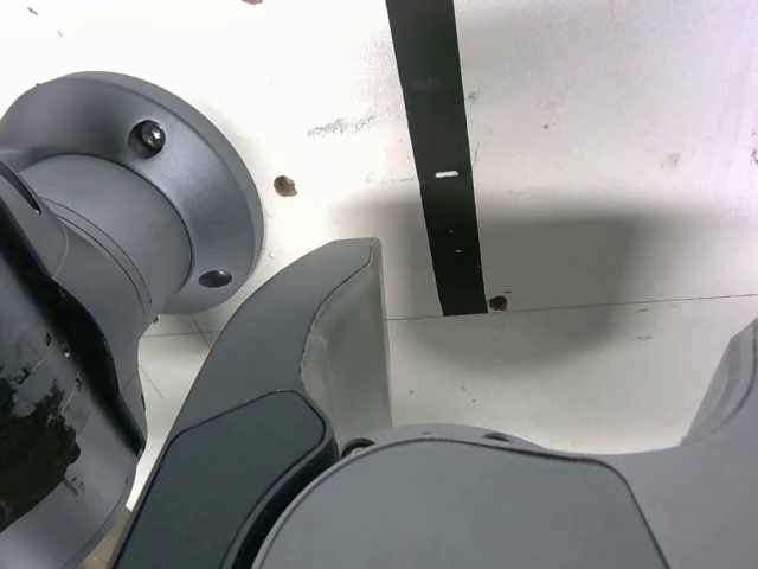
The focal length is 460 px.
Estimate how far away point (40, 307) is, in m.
0.12
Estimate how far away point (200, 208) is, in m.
0.17
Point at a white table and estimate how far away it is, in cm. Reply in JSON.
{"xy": [616, 142], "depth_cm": 15.6}
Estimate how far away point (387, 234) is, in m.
0.19
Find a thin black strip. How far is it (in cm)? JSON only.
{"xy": [438, 154], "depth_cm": 16.7}
